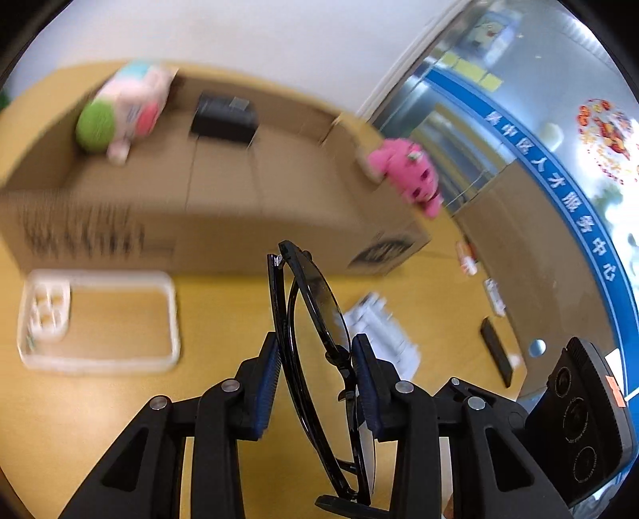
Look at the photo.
I need to know which is nearer the camera, the pink plush at (407, 176) or the white phone stand at (383, 331). Answer in a sentence. The white phone stand is closest.
How far is the black box at (224, 116) from where the picture was taken? Tell me briefly. 28 centimetres from the camera.
Is distance camera to the open cardboard box at (224, 224) smaller than 20 centimetres? Yes.
camera to the spot at (314, 377) distance pls
Tell me briefly. 21 centimetres, roughly.
Now find how far the white phone stand at (383, 331) is from the pink plush at (407, 176). Tell me briefly. 41 centimetres or so.
Does the spot at (203, 84) sit beyond the 13 centimetres mark from the camera? Yes.
Could you work out the distance between the open cardboard box at (224, 224) and the black box at (224, 116)? Tell me briefly. Approximately 24 centimetres.
